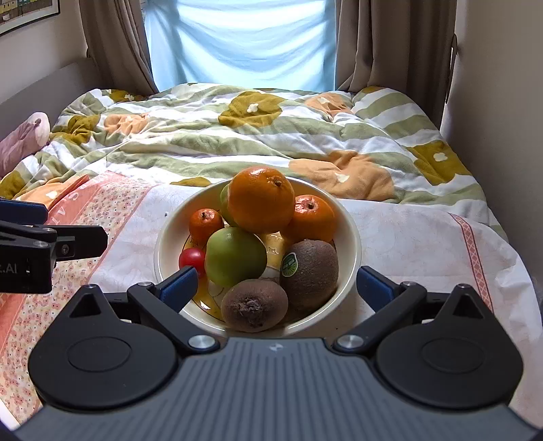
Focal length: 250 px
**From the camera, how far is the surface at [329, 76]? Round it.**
128 cm

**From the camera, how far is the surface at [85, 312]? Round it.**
7 cm

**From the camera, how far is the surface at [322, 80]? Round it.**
130 cm

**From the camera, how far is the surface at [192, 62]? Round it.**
131 cm

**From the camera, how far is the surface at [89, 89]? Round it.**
112 cm

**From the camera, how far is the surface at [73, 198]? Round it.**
34 cm

